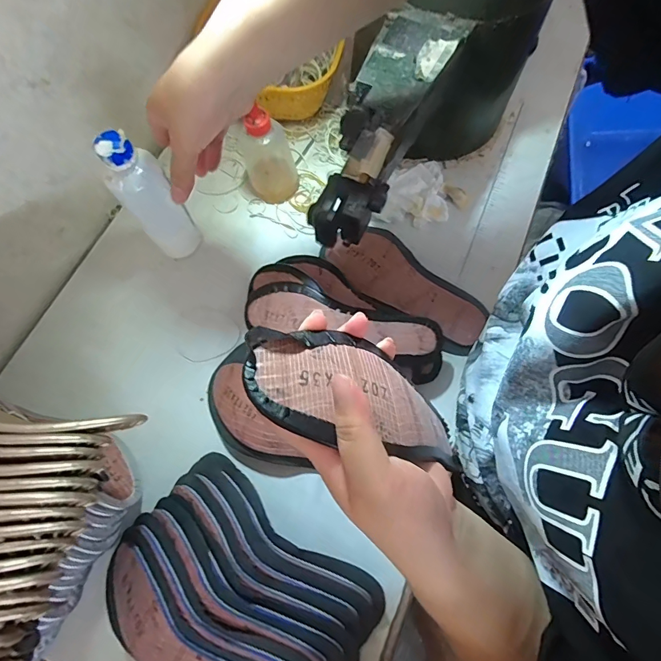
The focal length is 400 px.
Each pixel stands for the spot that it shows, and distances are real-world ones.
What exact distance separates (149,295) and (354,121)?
334 mm

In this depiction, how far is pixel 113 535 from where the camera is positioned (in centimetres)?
38.2

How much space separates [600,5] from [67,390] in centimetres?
56.5

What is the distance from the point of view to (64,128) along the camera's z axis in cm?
43.9

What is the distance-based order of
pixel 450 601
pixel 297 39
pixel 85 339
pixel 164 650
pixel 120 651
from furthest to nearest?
pixel 85 339
pixel 120 651
pixel 164 650
pixel 297 39
pixel 450 601

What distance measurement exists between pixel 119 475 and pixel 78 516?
13.5cm

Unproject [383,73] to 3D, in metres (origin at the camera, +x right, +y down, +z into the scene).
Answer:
(0.050, -0.245, 0.377)

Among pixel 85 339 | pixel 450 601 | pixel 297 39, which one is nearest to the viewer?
pixel 450 601

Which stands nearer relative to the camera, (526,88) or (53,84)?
(53,84)

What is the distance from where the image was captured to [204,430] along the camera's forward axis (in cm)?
44.2

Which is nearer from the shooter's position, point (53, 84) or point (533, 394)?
point (533, 394)

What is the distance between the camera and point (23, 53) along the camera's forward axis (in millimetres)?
376

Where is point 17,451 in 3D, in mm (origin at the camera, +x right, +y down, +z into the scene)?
(-208, 81, 263)

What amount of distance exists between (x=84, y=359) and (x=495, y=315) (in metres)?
0.466

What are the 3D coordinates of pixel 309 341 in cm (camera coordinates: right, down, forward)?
(-1.2, 0.7, 23.6)

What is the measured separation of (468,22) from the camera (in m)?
0.395

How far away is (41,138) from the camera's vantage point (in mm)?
419

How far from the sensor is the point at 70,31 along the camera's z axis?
0.409 metres

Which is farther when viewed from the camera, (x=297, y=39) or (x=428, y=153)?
(x=428, y=153)

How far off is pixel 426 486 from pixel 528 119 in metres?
0.608

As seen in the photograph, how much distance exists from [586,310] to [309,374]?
0.500ft

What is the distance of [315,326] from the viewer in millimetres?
242

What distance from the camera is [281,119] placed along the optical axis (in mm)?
581
